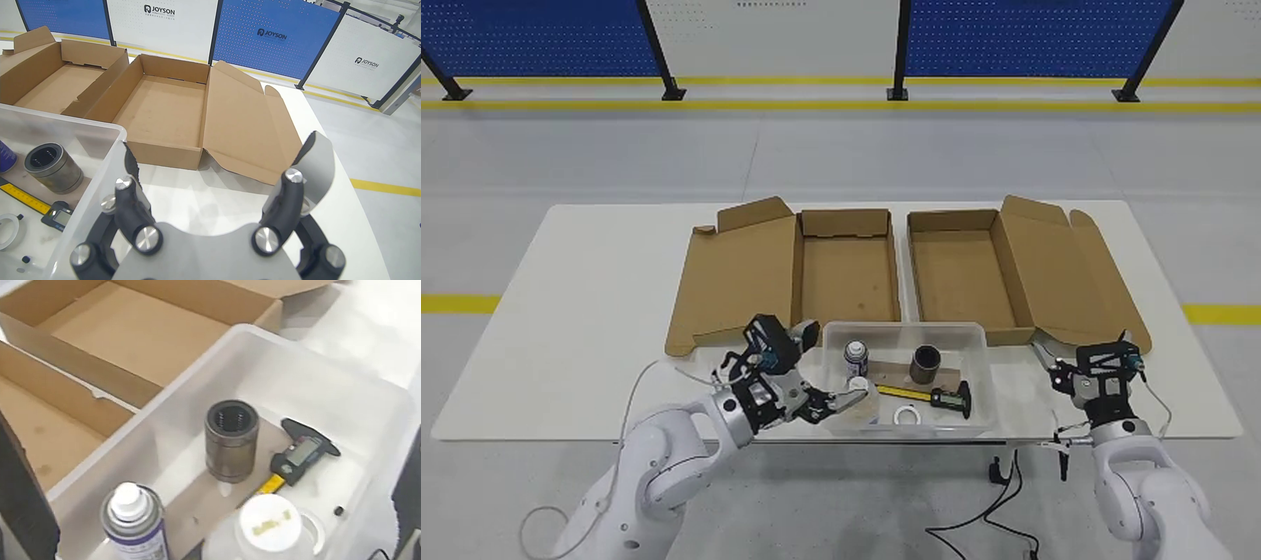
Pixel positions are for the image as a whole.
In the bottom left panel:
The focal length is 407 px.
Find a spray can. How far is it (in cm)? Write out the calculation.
Position in the image: (139, 531)
Edges: (108, 537), (165, 530)
Size in the image = sqrt((165 - 108)**2 + (537 - 530)**2) = 57 px
Real size ~ 3.9 cm
Distance from the camera = focal length * real size / size in the image = 407 * 3.9 / 57 = 27.8 cm
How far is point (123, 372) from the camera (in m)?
0.436
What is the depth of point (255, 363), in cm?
44.7
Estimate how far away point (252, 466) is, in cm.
41.1
